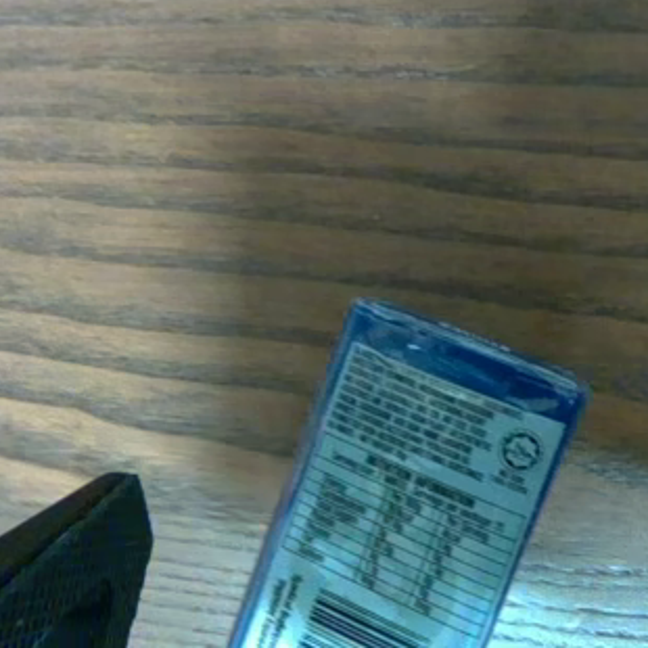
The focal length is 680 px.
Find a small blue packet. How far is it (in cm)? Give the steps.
Location: (446, 414)
Opposite edges: (297, 470), (521, 552)
Apparent size = sqrt((521 - 297)^2 + (552 - 470)^2) = 239 px
Physical size ≈ 3.6 cm
Depth = focal length * physical size / apparent size = 680 * 3.6 / 239 = 10.2 cm
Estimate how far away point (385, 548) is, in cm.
10.3
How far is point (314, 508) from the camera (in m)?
0.105
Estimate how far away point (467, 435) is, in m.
0.101
